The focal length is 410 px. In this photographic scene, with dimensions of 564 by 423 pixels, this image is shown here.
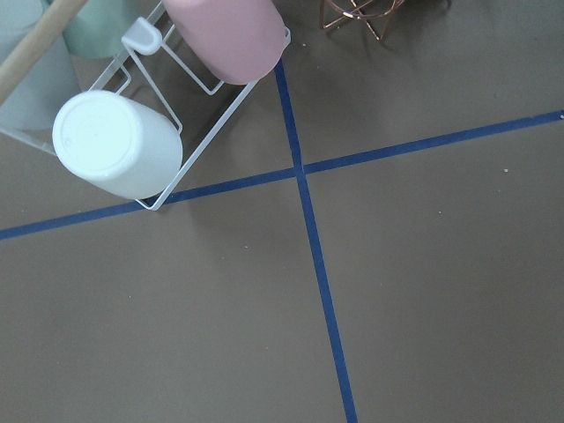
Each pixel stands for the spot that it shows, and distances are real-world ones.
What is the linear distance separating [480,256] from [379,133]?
6.11 inches

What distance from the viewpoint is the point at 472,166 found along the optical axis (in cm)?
40.3

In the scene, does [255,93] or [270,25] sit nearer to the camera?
[270,25]

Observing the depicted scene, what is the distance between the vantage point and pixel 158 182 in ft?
1.01

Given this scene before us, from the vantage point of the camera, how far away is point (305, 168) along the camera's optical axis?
0.41 m

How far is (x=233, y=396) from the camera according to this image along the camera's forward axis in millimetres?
399

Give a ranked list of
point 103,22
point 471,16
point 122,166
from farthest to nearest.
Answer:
point 471,16
point 103,22
point 122,166

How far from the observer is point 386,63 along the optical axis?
41.6 cm

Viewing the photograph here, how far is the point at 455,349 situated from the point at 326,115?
26.0 centimetres

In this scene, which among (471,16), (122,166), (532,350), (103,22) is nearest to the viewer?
(122,166)

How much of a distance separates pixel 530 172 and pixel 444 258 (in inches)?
4.70

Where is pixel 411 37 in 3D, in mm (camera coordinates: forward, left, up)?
(417, -131, 180)

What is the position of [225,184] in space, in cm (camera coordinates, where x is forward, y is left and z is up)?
(41.7, 5.8, 3.0)

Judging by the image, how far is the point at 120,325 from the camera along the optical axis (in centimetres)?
41.1

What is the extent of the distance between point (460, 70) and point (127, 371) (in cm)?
44.9

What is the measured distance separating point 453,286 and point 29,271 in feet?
1.40

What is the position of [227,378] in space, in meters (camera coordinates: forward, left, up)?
(0.400, 0.053, -0.161)

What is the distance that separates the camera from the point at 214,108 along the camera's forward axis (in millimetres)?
421

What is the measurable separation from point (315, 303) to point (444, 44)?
11.47 inches

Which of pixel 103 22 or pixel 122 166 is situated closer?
pixel 122 166

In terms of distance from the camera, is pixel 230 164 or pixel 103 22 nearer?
pixel 103 22

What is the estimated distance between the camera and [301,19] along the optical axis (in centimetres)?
42.5

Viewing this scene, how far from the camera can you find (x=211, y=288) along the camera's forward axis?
0.41 m
